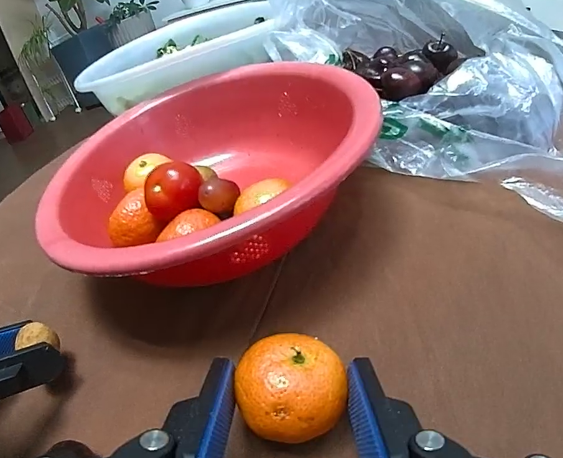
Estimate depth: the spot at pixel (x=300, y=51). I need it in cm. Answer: That's 26.5 cm.
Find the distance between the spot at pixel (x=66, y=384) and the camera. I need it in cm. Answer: I'd estimate 16.1 cm.
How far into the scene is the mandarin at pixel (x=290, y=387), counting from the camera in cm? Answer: Somewhere near 10.6 cm.
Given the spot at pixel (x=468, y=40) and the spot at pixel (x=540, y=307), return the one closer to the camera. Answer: That's the spot at pixel (x=540, y=307).
